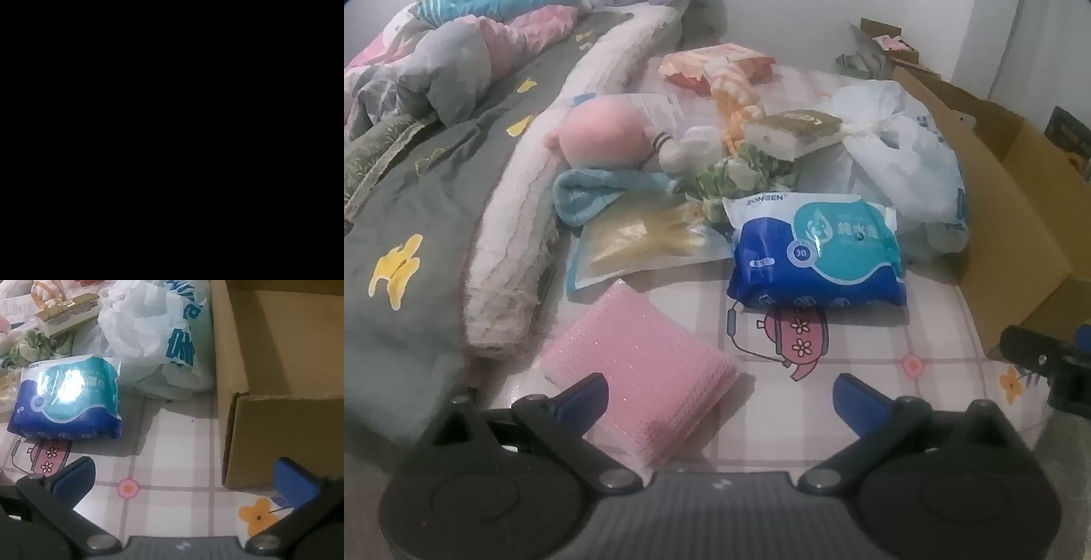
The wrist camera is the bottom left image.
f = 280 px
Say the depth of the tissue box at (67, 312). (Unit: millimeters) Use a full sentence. The range from the camera to the tissue box at (67, 312) is 297mm.
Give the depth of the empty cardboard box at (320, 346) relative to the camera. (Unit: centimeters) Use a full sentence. The empty cardboard box at (320, 346) appears at a camera distance of 36.8cm.
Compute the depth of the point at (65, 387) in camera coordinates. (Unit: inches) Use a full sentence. Measured from the camera, the point at (65, 387) is 11.1in away.
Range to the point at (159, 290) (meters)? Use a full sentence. The point at (159, 290) appears at a camera distance of 0.272m.
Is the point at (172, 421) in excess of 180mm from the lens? Yes
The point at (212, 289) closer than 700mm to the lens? Yes
